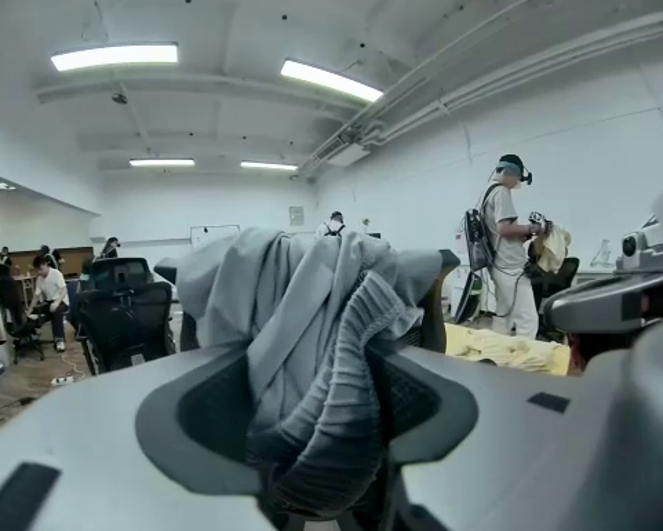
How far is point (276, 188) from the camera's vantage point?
5001 mm

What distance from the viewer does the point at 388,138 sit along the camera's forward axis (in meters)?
3.051

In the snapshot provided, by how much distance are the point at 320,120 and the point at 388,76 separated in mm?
1494

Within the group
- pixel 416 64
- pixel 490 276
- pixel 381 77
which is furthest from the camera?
pixel 381 77

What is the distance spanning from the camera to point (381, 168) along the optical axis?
12.378 feet

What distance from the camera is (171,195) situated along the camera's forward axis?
3782 millimetres

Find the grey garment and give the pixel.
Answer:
(317,324)

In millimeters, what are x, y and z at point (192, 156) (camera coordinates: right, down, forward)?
(-3032, -2340, 3550)

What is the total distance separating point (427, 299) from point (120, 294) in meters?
1.202

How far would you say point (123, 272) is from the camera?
72.3 centimetres

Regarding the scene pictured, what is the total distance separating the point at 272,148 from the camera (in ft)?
13.329

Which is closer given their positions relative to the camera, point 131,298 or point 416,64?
point 131,298

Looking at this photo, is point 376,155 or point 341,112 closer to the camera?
point 341,112

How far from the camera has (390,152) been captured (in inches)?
138.31

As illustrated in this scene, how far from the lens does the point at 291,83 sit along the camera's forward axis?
234.6cm

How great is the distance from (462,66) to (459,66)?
4.1cm

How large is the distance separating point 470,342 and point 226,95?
11.967ft

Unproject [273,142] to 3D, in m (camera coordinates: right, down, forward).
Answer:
(-1.236, -2.684, 3.944)
